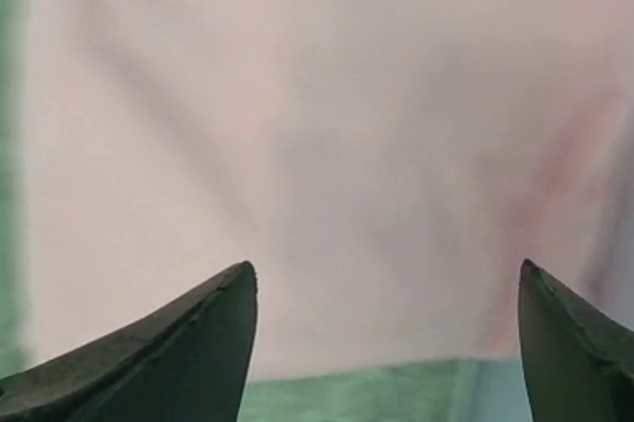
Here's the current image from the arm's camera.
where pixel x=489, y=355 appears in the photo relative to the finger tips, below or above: below
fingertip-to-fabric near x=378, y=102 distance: 13 cm
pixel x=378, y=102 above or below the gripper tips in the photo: above
